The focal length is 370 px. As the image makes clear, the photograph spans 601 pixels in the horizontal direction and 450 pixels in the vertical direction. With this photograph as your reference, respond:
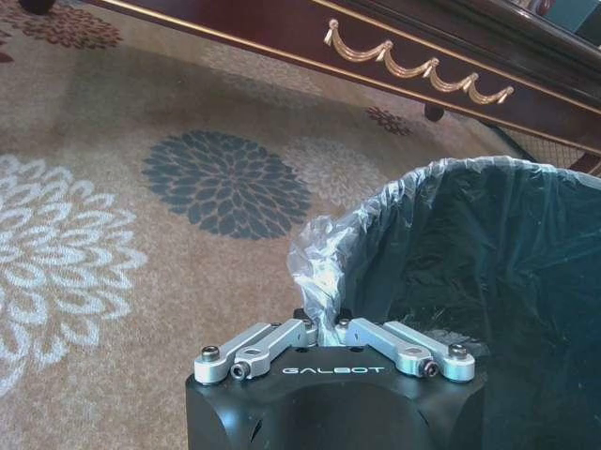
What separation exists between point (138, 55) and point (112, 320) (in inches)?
35.48

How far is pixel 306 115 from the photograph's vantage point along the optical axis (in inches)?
48.99

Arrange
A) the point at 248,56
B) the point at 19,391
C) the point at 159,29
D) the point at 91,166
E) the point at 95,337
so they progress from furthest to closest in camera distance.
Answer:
the point at 248,56, the point at 159,29, the point at 91,166, the point at 95,337, the point at 19,391

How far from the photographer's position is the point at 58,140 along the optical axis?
72.9 centimetres

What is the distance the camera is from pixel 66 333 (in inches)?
19.07

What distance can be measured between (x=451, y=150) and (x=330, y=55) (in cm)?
107.6

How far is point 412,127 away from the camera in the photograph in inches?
61.62

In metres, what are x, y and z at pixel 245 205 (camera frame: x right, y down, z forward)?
(-0.123, -0.053, 0.801)

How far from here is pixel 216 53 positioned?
1.336 metres

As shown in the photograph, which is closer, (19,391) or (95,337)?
(19,391)

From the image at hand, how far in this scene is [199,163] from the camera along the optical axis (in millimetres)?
845

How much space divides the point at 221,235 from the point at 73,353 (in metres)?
0.316

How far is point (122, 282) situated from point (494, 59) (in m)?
0.793

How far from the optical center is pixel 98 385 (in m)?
0.456

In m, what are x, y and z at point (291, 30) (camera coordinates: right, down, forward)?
(-0.018, -0.321, 0.590)

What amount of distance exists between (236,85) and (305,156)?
0.379m

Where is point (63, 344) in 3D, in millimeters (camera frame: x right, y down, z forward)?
(-308, 147, 473)

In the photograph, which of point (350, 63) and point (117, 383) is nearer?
point (117, 383)

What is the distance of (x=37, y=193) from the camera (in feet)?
2.037

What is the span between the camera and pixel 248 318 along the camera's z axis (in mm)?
605

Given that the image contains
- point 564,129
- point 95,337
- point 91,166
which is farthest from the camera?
point 564,129

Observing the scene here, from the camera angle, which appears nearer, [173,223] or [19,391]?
[19,391]

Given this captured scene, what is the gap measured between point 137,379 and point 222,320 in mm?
148
